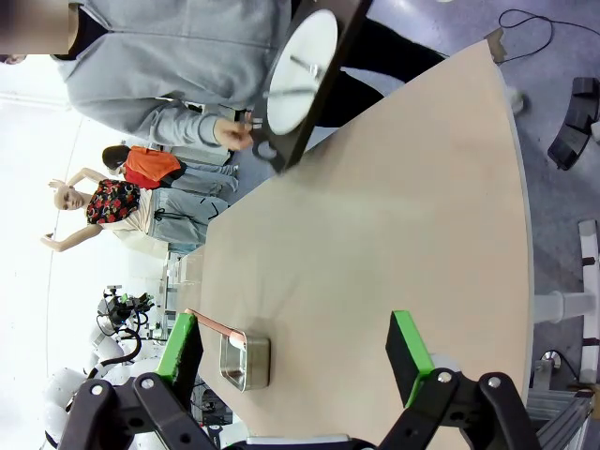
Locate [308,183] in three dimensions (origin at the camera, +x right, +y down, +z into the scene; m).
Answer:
(0.014, -0.087, 0.626)

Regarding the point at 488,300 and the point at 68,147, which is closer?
the point at 488,300

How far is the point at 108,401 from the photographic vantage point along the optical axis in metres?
0.08

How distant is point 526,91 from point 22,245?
4882 millimetres

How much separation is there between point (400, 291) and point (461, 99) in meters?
0.23

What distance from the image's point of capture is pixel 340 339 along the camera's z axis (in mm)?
471

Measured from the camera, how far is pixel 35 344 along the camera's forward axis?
2987 millimetres

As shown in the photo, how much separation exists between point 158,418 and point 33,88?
18.574 ft

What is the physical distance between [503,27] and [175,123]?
136.3 centimetres

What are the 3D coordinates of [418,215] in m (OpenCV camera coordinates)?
(0.137, -0.018, 0.380)

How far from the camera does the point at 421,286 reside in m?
0.36

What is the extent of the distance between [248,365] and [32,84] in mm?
5372

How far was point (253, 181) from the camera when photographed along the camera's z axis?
11.899ft

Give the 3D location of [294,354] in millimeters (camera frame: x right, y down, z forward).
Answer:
(-11, 220, 577)

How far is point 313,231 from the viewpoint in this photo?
58.6cm

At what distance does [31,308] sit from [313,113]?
14.007 ft

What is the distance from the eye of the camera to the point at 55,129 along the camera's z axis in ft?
12.51

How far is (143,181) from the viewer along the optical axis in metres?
3.95

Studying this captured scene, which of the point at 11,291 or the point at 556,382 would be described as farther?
the point at 11,291

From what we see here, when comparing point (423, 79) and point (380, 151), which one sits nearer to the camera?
point (423, 79)

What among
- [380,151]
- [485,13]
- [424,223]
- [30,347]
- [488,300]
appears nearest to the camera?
[488,300]

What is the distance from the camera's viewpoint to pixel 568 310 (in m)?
0.68

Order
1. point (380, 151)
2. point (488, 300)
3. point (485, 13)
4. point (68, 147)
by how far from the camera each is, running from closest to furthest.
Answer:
1. point (488, 300)
2. point (380, 151)
3. point (485, 13)
4. point (68, 147)
